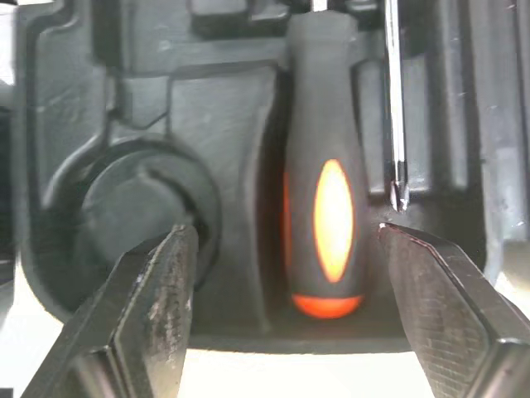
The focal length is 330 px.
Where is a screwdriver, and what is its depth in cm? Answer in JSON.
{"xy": [325, 184], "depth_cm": 9.7}
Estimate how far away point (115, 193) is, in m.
0.115
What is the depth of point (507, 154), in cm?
9.3
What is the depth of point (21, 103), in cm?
10.6
